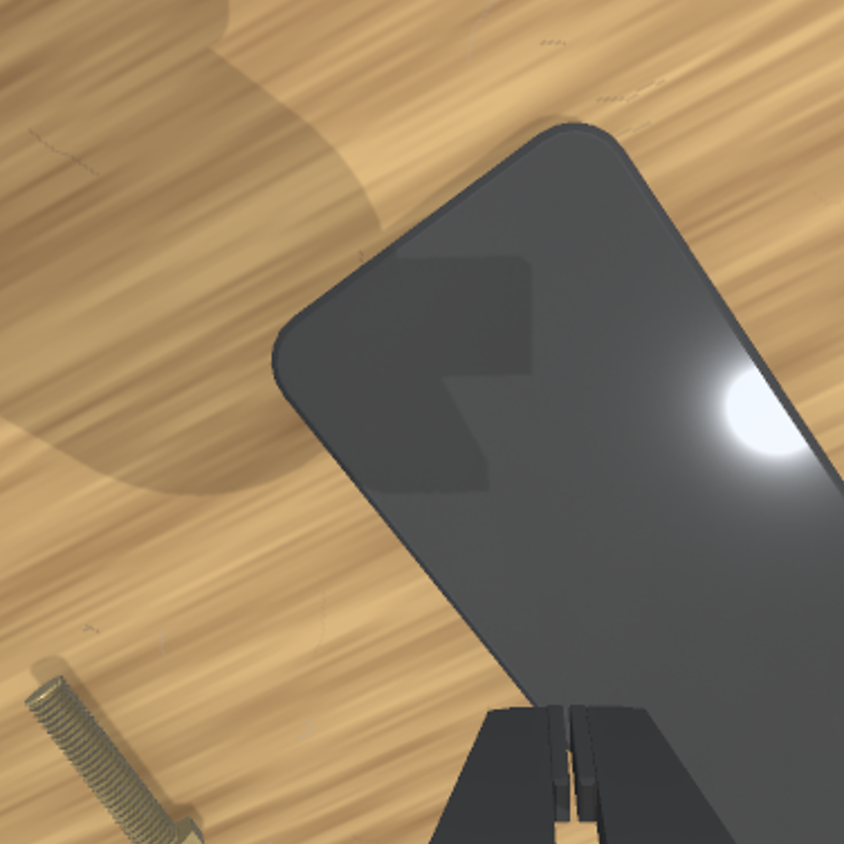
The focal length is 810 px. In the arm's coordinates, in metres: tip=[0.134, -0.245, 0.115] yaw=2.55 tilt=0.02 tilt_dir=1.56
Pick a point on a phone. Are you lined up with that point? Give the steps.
Phone: at (634, 501)
Going straight down, the gripper lands at: (544, 547)
Offset right in the picture ≈ 0.017 m
Offset up in the picture ≈ 0.009 m
Picture right, in the arm's axes = (cos(yaw), sin(yaw)) = (cos(2.55), sin(2.55)) = (-0.830, 0.558)
Picture up, in the arm's axes = (-sin(yaw), cos(yaw)) = (-0.558, -0.830)
Move = offset right · picture right + offset up · picture up = 0.017 · (-0.830, 0.558) + 0.009 · (-0.558, -0.830) = (-0.019, 0.002) m
Target = tip + move = (0.134, -0.245) + (-0.019, 0.002) = (0.115, -0.243) m
Distance to move = √((-0.019)² + 0.002²) = 0.019 m
Lined up (within 0.02 m)? 0.019 < 0.02, so yes
